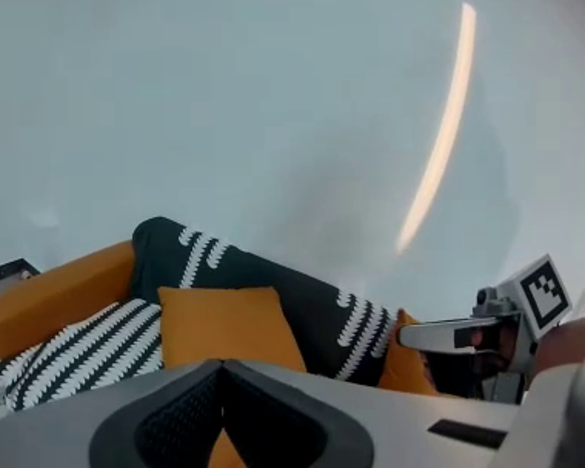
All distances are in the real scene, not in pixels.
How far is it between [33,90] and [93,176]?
590mm

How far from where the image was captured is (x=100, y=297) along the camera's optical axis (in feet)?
1.803

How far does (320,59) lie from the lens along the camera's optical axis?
686 millimetres

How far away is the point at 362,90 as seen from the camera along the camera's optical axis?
2.325 ft

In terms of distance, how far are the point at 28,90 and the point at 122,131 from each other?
61.6 cm

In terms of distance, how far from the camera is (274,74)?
0.696 metres

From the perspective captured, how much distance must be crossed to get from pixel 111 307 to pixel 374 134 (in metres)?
1.040

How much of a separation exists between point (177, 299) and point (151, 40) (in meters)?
0.958

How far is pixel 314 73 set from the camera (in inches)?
27.41

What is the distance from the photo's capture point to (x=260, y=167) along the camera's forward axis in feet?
2.499

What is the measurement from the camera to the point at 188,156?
29.43 inches

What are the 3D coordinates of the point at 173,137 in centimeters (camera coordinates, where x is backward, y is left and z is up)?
(-73.1, 40.7, 35.9)

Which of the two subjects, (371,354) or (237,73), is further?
(371,354)

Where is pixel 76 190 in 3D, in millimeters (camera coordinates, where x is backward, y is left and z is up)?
(-753, 957, 226)

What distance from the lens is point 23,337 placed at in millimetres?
278

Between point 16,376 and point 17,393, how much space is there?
0.047 metres

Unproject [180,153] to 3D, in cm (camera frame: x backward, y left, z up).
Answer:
(-74.4, 38.1, 29.9)

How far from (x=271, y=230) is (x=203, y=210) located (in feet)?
0.832

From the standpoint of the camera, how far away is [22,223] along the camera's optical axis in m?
0.683
